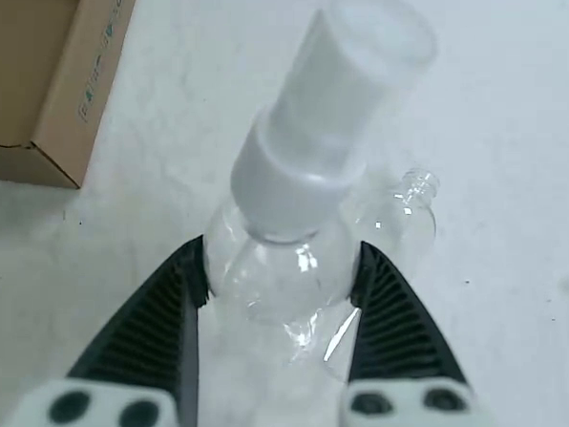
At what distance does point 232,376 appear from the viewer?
20.2 cm

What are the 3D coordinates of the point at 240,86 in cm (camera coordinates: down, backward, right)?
(-7.3, -24.6, -2.5)

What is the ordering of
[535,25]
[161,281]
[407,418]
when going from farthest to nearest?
[535,25], [161,281], [407,418]

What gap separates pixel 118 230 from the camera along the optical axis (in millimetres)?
218

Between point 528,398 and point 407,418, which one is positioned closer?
point 407,418

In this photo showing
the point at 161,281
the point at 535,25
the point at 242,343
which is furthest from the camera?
the point at 535,25

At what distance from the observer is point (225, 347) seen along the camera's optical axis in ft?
0.673

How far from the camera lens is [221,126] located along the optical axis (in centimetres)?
23.7

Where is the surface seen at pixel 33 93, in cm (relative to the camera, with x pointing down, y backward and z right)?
(-6.5, -23.5, -13.6)

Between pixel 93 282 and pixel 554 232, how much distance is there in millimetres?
240

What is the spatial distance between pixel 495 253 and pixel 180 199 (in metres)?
0.167

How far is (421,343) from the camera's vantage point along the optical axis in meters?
0.093

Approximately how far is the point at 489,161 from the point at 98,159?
0.214 metres

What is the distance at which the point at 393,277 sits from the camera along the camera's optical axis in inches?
4.59

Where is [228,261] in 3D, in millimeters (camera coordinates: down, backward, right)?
(14, -125, -16)

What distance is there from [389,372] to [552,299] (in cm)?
17.7

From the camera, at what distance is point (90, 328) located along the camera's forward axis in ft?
0.669

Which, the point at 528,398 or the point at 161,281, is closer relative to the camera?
the point at 161,281

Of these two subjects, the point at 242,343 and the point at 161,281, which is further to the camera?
the point at 242,343

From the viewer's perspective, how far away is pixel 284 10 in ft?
0.861

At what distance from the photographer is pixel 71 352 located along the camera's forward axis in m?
0.200

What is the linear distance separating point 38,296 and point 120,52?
0.457 feet
